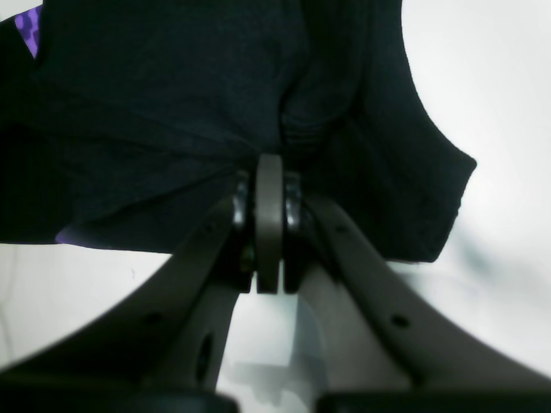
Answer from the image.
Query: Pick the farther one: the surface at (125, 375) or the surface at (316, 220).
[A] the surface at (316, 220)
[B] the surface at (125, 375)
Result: [A] the surface at (316, 220)
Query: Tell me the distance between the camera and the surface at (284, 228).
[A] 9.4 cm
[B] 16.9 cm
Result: [A] 9.4 cm
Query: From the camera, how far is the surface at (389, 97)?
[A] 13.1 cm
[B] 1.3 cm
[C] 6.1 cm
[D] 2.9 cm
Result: [A] 13.1 cm
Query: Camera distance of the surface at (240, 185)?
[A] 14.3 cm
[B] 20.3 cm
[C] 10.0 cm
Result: [C] 10.0 cm
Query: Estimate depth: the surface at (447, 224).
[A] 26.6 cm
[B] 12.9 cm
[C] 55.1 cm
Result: [B] 12.9 cm
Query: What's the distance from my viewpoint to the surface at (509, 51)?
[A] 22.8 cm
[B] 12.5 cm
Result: [B] 12.5 cm
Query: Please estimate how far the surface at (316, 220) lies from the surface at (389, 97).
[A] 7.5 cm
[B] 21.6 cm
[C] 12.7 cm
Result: [A] 7.5 cm
